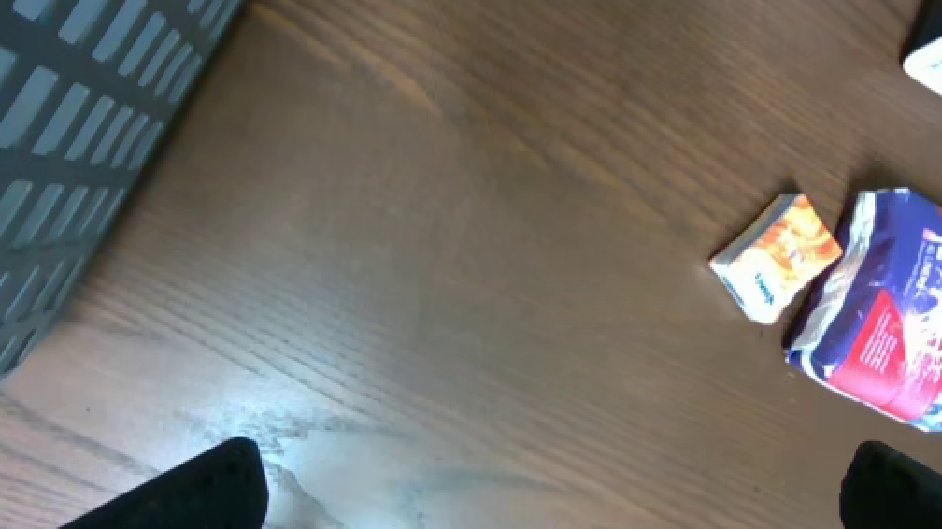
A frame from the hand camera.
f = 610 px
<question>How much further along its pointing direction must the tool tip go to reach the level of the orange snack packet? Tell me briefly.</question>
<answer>27.8cm in the pointing direction.</answer>
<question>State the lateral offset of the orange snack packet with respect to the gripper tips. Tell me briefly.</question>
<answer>Something like 14.8cm to the right.</answer>
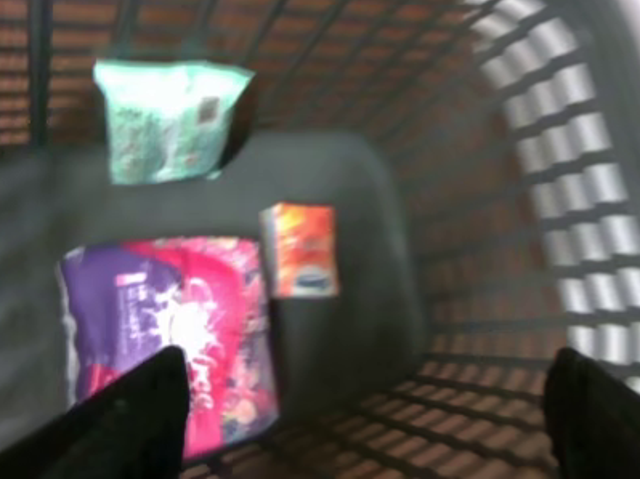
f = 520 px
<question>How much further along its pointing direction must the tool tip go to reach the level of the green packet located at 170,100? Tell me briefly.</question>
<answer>22.3cm in the pointing direction.</answer>
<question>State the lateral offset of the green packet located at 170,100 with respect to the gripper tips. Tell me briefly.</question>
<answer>Something like 11.2cm to the left.</answer>
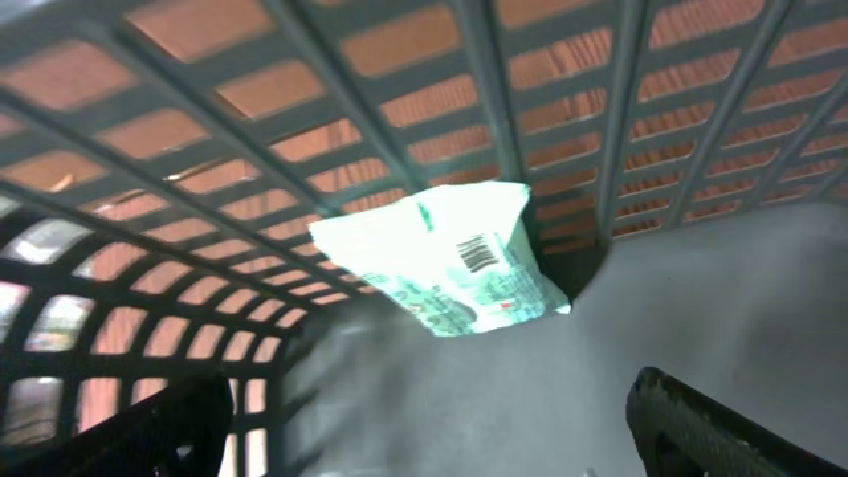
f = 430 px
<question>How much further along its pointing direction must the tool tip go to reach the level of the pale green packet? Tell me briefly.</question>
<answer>7.2cm in the pointing direction.</answer>
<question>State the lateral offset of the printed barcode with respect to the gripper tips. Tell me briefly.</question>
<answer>Something like 2.0cm to the right.</answer>
